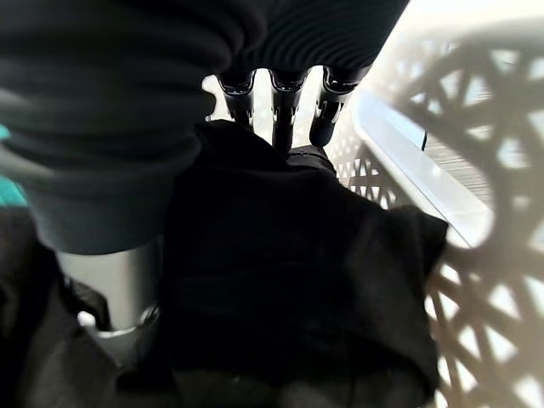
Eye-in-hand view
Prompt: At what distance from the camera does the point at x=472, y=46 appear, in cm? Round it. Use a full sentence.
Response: The point at x=472, y=46 appears at a camera distance of 11 centimeters.

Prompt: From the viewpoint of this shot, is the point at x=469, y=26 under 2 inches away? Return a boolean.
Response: false

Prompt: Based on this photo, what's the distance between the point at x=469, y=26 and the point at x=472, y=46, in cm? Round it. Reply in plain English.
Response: Straight-line distance, the point at x=469, y=26 to the point at x=472, y=46: 1 centimeter.

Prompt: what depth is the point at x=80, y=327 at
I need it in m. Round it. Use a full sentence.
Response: Seen from the camera, the point at x=80, y=327 lies at a depth of 0.07 meters.

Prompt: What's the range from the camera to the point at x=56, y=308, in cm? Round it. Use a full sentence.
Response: From where the picture was taken, the point at x=56, y=308 is about 7 centimeters away.

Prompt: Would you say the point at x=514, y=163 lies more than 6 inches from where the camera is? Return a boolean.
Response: false

